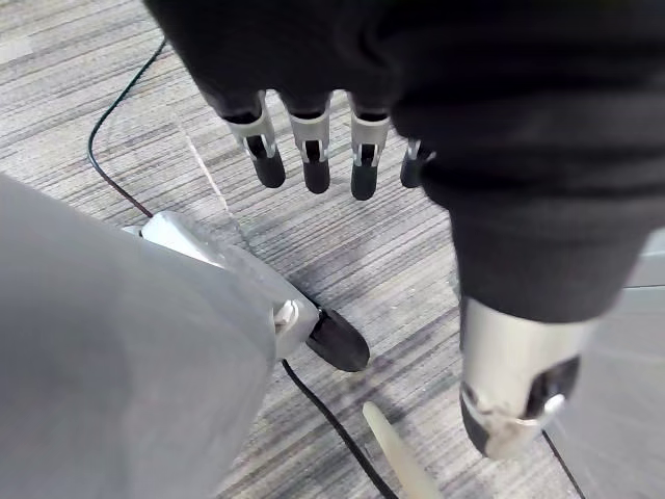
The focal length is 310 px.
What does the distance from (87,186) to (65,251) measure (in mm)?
472

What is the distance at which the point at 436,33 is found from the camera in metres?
0.07

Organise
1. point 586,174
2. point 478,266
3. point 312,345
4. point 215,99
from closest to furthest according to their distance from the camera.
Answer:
point 586,174 < point 478,266 < point 215,99 < point 312,345

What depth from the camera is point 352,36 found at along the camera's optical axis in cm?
7.4

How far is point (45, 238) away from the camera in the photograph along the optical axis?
0.344ft

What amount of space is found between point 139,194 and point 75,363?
463 millimetres

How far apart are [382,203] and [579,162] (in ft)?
1.58

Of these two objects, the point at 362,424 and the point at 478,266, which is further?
the point at 362,424

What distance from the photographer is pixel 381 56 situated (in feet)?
0.25

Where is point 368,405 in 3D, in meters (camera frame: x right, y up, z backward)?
(0.043, -0.224, -0.480)

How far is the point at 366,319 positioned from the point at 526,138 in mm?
457

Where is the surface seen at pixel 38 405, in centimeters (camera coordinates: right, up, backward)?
(-8.2, -4.0, -8.5)

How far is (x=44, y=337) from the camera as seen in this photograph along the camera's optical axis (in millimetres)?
92

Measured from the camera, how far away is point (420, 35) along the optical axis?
0.07 metres

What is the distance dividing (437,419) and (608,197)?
0.52 m

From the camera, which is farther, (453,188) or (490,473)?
(490,473)

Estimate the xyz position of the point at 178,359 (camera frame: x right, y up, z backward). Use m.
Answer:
(-0.065, -0.040, -0.127)

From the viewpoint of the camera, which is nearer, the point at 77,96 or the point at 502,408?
the point at 502,408

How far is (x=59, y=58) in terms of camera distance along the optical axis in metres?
0.49

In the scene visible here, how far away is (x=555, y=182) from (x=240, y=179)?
1.641 feet

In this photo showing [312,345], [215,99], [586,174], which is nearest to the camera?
[586,174]

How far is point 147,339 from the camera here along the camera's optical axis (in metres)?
0.12

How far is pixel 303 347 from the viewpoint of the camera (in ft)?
1.59
